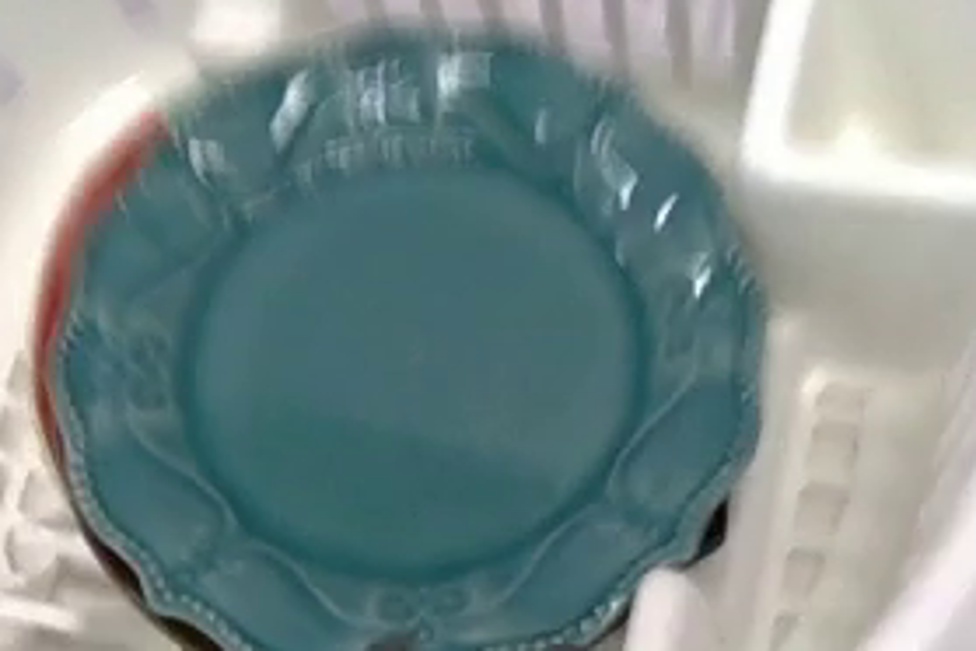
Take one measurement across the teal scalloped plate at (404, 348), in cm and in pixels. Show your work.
Actual span: about 20.0 cm
Edges: (67, 485), (737, 238)
Span in the image = sqrt((737 - 67)^2 + (485 - 238)^2) = 714 px
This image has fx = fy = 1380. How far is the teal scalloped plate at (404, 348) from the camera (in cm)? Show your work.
Depth = focal length * actual span / span in the image = 1380 * 20.0 / 714 = 38.7 cm
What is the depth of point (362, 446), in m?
0.40
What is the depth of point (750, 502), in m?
0.43
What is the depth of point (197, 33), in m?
0.49
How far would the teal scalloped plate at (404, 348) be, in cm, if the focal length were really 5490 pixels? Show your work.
Depth = focal length * actual span / span in the image = 5490 * 20.0 / 714 = 153.8 cm
